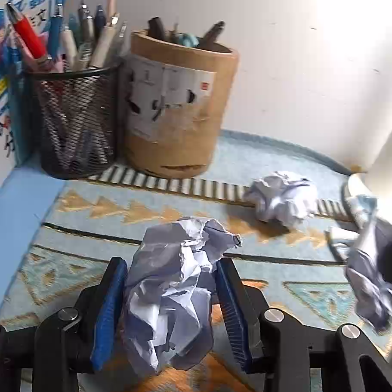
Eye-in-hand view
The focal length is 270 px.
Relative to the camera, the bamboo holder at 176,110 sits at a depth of 7.9 in.
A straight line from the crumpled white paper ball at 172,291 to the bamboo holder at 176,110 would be 6.1 in long.
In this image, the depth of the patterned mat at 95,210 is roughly 7.7 in.
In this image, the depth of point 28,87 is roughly 7.5 in.
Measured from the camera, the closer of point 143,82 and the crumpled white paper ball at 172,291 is the crumpled white paper ball at 172,291.
